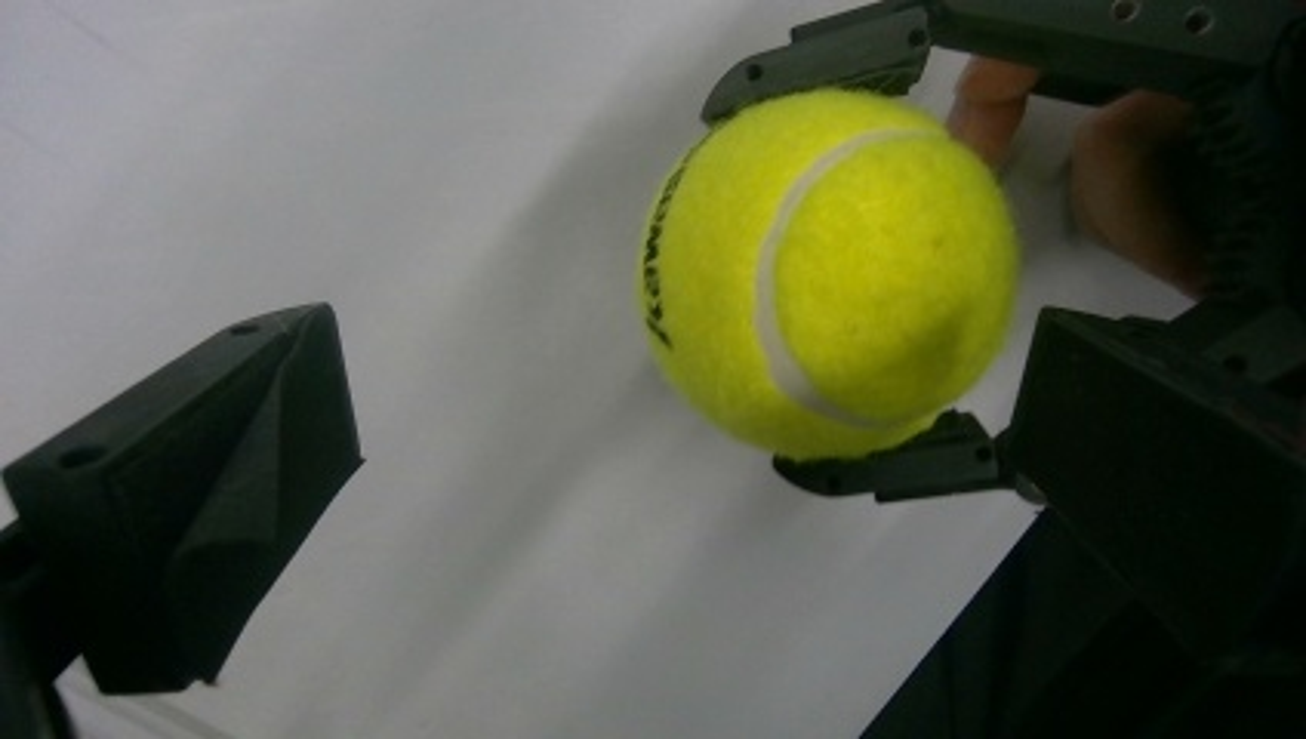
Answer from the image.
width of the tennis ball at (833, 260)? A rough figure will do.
Width-wise, the tennis ball at (833, 260) comes in at 54 mm.

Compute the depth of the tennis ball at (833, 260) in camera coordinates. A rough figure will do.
The scene depth at the tennis ball at (833, 260) is 89 mm.

